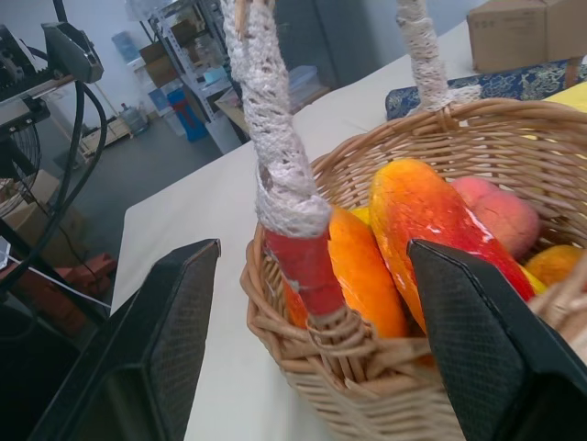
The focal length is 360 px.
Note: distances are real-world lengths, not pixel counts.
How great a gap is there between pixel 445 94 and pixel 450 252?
7.23 inches

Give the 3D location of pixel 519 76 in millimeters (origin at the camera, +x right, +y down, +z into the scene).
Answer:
(250, -155, 389)

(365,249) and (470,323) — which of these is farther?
(365,249)

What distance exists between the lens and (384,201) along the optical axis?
18.7 cm

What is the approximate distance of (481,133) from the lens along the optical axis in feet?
0.77

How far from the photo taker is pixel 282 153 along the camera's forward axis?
0.307 ft

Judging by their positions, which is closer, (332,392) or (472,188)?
(332,392)

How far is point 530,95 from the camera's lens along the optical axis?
1.248 ft

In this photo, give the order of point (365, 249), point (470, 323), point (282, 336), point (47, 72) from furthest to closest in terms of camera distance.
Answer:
point (47, 72) → point (365, 249) → point (282, 336) → point (470, 323)

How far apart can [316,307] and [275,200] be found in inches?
1.42

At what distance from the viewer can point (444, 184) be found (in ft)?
0.61

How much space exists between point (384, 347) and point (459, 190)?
0.474 ft

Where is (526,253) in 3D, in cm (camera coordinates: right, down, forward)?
(14.2, 2.0, 21.5)

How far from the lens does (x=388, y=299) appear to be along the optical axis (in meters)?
0.19

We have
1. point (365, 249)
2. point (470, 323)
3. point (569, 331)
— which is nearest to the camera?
point (470, 323)

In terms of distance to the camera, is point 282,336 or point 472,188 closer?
point 282,336

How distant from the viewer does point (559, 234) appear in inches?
8.39

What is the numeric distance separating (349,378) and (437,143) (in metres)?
0.19

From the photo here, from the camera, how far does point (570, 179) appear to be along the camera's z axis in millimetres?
201

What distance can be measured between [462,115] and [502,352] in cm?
20.8

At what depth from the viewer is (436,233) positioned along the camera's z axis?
0.17 metres

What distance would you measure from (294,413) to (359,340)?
14.4 centimetres

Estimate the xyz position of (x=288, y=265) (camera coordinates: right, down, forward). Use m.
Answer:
(0.000, 0.013, 0.100)
